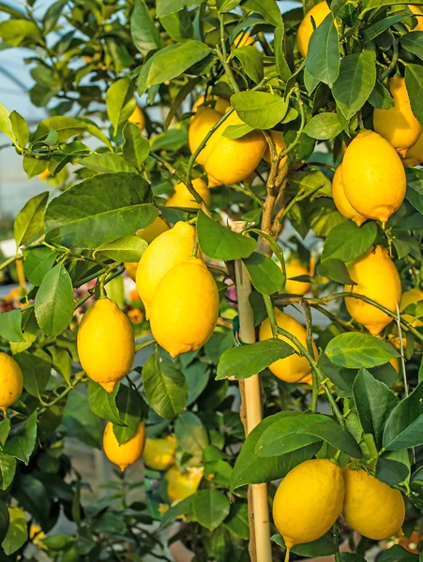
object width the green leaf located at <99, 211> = 0.059 meters
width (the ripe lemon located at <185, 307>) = 0.057 meters
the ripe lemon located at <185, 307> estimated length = 0.086 meters
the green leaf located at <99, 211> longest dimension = 0.098 meters
